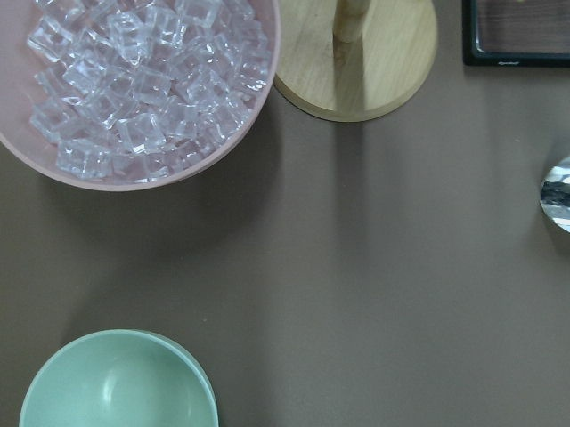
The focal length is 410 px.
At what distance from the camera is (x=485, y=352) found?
336 mm

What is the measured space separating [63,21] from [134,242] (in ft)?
0.577

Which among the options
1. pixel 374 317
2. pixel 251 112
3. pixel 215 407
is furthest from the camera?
pixel 374 317

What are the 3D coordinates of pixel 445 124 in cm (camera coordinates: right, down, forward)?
(13.5, -7.4, 34.9)

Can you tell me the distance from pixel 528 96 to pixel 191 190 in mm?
298

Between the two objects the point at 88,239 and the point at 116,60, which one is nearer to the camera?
the point at 116,60

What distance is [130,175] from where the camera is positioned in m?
0.275

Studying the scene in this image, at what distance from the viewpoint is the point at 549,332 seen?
336 mm

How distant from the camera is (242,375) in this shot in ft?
1.109

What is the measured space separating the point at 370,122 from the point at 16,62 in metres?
0.272

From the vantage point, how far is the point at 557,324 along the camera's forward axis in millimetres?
337

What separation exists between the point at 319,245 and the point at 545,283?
18.9cm

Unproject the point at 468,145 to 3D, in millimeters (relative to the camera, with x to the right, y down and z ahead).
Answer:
(153, -56, 347)

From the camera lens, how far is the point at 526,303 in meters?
0.338

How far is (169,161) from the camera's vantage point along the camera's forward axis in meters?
0.281

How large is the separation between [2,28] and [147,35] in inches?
3.77

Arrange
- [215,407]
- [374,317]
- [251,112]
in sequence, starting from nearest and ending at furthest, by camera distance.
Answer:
[251,112]
[215,407]
[374,317]

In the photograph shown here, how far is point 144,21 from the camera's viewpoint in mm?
301

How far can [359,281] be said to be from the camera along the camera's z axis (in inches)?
13.44

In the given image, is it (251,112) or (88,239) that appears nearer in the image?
(251,112)

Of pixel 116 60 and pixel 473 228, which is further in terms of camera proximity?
pixel 473 228

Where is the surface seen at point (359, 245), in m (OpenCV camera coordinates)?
(0.061, 0.027, 0.343)

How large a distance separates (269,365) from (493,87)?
0.986 ft
